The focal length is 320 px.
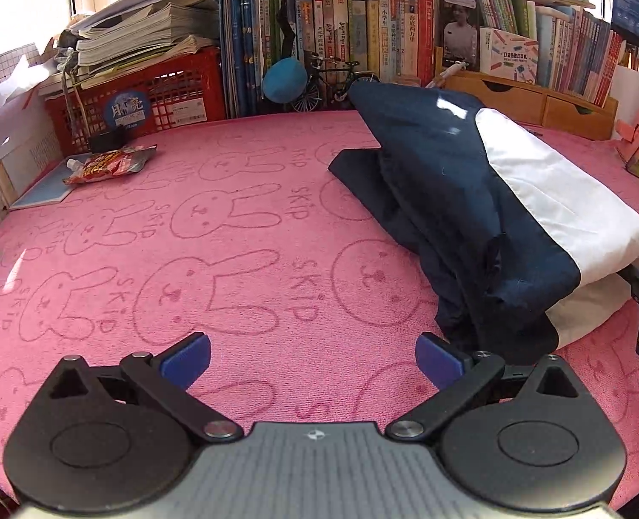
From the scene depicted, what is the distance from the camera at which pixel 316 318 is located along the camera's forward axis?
18.3 centimetres

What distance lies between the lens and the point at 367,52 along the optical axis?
47.8 cm

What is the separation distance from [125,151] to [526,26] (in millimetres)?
775

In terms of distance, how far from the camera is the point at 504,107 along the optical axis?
0.476 m

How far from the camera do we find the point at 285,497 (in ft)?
0.138

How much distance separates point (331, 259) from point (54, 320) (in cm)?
22.0

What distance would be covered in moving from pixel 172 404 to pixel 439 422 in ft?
0.207

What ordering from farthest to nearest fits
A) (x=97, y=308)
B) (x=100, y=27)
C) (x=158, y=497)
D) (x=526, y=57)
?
(x=526, y=57)
(x=100, y=27)
(x=97, y=308)
(x=158, y=497)

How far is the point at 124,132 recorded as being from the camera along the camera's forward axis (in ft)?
1.514

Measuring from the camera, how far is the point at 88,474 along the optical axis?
37 millimetres

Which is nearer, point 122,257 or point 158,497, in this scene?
point 158,497

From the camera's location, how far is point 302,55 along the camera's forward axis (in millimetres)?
454

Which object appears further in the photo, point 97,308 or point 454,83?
point 454,83

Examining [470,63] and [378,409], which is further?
[470,63]

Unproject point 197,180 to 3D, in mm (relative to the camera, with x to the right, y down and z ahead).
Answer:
(-133, -87, 322)

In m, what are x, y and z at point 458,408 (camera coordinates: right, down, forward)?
(0.034, 0.036, 0.066)

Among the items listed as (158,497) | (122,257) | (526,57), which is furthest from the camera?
(526,57)

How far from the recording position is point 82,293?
19.9 centimetres

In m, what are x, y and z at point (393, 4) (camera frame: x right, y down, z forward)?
(0.126, -0.429, 0.398)

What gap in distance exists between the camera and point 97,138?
42.8cm

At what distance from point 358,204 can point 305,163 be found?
0.333 ft

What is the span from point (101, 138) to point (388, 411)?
1.900 ft

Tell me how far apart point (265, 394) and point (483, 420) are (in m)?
0.115
